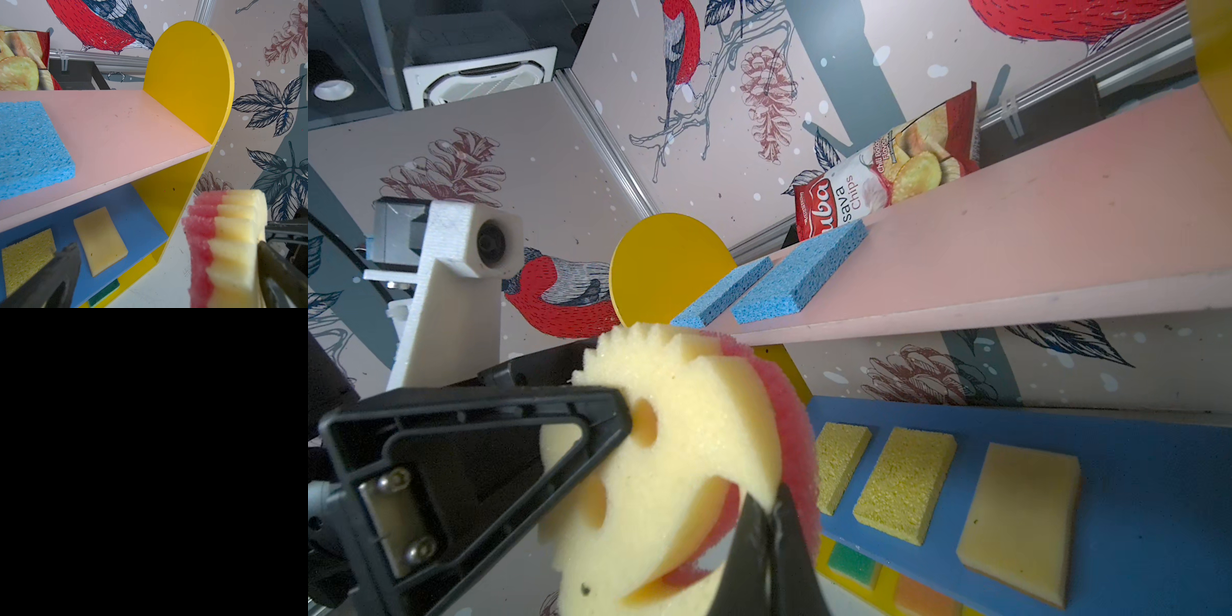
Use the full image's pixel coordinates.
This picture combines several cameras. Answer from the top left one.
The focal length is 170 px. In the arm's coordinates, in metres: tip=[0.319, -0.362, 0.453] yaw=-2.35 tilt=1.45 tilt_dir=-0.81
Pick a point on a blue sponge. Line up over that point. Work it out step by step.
Blue sponge: pixel (0, 154)
Where the gripper would land: (151, 280)
Offset right in the picture ≈ -0.130 m
Offset up in the picture ≈ 0.064 m
Picture right, in the arm's axes = (cos(yaw), sin(yaw)) = (cos(-2.35), sin(-2.35)) = (-0.703, -0.711)
Picture up, in the arm's axes = (-sin(yaw), cos(yaw)) = (0.711, -0.703)
Move = offset right * picture right + offset up * picture up = -0.130 * (-0.703, -0.711) + 0.064 * (0.711, -0.703) = (0.137, 0.047) m
Goal = tip + move = (0.319, -0.362) + (0.137, 0.047) = (0.456, -0.315) m
Distance to move = sqrt(0.137^2 + 0.047^2) = 0.145 m
Already lined up (within 0.02 m)? 0.145 >= 0.02, so no
